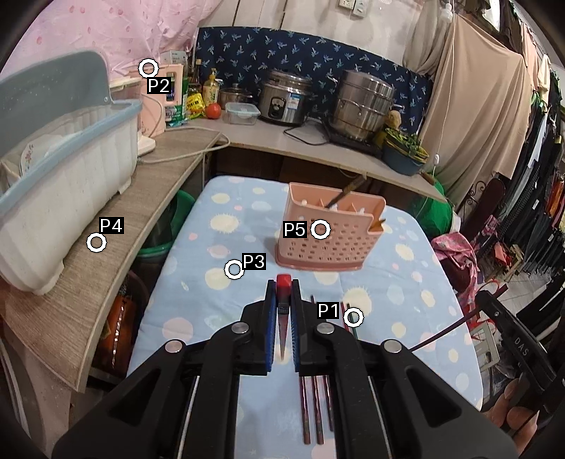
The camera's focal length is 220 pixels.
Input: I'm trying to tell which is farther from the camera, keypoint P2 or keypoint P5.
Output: Keypoint P2
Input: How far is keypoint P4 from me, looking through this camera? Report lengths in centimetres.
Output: About 26.3 centimeters
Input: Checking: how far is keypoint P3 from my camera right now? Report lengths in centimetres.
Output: About 37.7 centimeters
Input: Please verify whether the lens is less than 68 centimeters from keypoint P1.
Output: Yes
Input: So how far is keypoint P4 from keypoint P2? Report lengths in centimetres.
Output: About 53.5 centimeters
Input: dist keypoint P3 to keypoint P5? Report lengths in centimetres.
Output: About 16.6 centimeters
